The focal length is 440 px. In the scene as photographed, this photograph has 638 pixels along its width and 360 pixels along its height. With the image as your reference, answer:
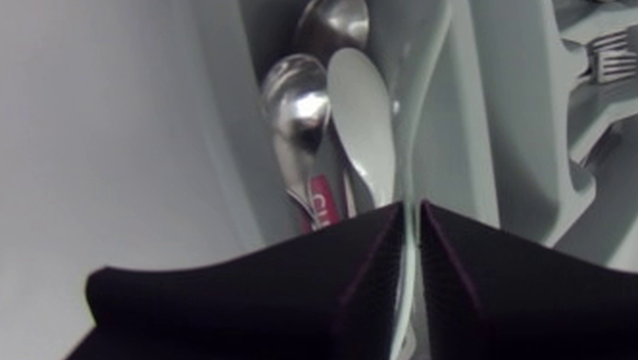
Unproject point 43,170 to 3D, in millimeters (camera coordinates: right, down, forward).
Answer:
(-70, 1, 94)

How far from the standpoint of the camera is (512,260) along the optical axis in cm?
6.2

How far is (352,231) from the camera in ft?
0.269

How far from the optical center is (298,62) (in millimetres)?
110

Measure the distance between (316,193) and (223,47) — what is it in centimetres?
5.6

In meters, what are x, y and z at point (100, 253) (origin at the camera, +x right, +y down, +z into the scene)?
(-0.059, 0.022, 0.107)

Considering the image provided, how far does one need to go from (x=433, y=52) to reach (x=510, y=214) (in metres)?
0.095

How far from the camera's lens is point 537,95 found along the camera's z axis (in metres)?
0.147

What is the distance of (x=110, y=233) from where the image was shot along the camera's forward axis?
0.353 ft

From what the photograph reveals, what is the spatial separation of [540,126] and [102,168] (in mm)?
150

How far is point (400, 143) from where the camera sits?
0.135 m

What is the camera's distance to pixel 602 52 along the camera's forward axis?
0.257 meters

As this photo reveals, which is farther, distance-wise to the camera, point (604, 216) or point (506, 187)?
point (604, 216)

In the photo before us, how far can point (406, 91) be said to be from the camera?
0.126 metres

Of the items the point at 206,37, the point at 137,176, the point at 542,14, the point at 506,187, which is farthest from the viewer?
the point at 506,187

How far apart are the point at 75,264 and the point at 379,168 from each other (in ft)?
0.305

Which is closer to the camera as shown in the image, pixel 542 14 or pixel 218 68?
pixel 218 68

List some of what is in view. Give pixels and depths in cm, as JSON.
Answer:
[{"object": "spoon", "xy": [366, 129], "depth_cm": 12.6}]
